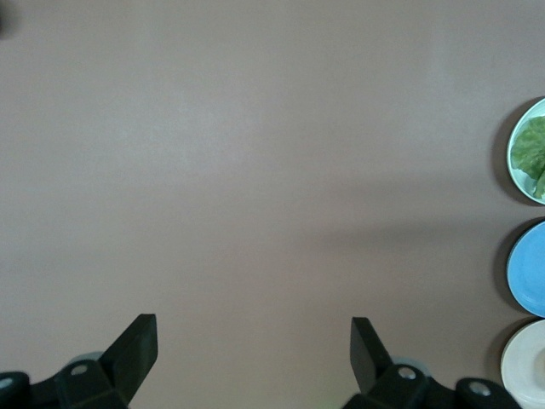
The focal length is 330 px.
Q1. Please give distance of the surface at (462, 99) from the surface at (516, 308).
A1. around 41.9cm

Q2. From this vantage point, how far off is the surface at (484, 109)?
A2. around 58.8cm

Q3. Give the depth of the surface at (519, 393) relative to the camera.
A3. around 65.3cm

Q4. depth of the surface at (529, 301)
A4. around 62.4cm

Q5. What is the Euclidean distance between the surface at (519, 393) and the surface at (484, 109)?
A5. around 55.9cm

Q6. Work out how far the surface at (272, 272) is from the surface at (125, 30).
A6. around 52.0cm

